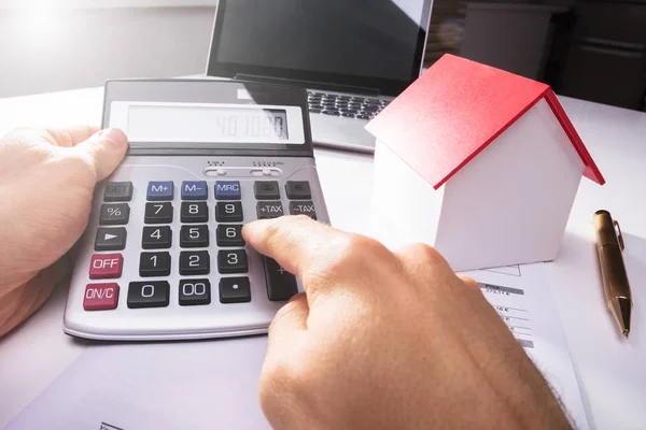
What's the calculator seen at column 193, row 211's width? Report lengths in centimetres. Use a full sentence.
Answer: Width-wise, the calculator seen at column 193, row 211 comes in at 14.1 cm.
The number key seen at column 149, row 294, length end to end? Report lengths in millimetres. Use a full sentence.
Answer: Judging from the image, the number key seen at column 149, row 294 is about 23 mm long.
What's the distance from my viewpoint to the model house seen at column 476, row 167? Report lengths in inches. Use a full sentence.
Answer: The model house seen at column 476, row 167 has a depth from the camera of 19.3 in.
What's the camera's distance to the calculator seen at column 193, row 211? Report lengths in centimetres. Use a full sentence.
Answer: In camera coordinates, the calculator seen at column 193, row 211 has a depth of 50.1 cm.
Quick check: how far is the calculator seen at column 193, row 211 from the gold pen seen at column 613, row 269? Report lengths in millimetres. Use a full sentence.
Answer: The Euclidean distance from the calculator seen at column 193, row 211 to the gold pen seen at column 613, row 269 measures 281 mm.
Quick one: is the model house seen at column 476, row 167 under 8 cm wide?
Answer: no
